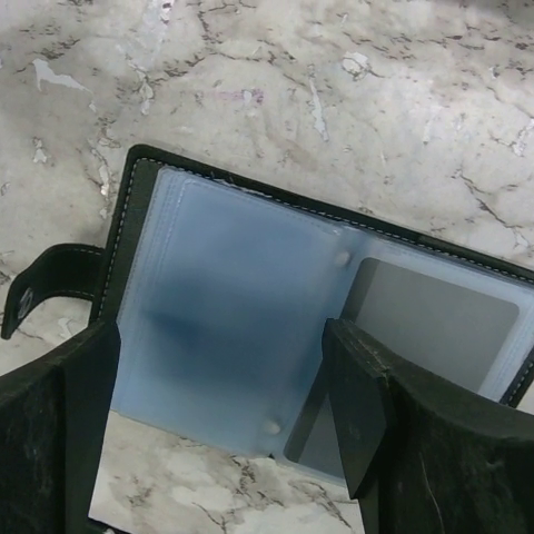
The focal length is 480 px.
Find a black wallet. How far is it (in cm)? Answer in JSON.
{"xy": [235, 260], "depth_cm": 16.0}
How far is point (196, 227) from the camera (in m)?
0.157
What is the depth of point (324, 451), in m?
0.181
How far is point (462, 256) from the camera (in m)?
0.163
